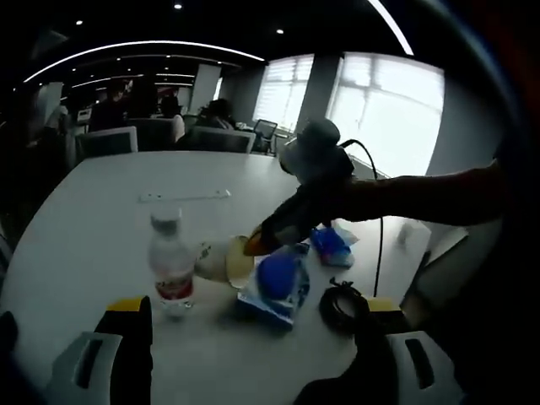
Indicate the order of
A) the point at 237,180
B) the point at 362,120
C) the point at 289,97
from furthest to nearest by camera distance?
the point at 289,97, the point at 362,120, the point at 237,180

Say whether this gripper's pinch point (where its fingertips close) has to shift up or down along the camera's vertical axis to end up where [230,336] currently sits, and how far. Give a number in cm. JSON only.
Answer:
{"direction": "down", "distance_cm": 13.5}

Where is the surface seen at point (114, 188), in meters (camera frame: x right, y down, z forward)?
(-0.534, -0.093, 0.477)

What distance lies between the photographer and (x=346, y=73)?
198.4 centimetres

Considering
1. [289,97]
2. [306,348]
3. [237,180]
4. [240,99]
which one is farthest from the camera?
[240,99]

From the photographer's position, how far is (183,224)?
0.42m

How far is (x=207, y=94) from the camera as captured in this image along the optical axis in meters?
4.19

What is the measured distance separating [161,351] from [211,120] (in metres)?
1.45

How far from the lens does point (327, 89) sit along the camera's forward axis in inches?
91.56

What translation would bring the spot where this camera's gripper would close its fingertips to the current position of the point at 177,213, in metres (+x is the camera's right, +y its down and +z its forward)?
(-0.075, -0.052, 0.027)

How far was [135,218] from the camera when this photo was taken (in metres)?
0.39

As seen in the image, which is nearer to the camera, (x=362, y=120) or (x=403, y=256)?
(x=403, y=256)

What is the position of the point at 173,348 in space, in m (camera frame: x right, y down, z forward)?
(-0.128, 0.194, 0.179)

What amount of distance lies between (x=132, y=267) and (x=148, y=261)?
0.120 feet

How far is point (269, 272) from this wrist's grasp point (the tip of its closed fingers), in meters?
0.22

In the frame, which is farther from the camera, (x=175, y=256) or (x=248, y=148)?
(x=248, y=148)

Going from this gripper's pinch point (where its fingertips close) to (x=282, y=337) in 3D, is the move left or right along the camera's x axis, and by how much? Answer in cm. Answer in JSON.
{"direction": "right", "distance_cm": 3.5}

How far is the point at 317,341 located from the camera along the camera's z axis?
0.23 metres

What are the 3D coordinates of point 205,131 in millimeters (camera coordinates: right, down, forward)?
(-403, -592, 1130)

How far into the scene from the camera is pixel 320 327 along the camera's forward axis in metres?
0.26

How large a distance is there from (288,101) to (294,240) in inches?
155.41

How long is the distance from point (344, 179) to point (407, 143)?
234.7cm

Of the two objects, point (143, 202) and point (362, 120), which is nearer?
point (143, 202)

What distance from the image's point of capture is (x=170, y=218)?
0.14 metres

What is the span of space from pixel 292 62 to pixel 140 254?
4.44 m

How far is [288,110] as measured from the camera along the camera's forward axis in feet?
10.87

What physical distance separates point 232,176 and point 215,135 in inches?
24.70
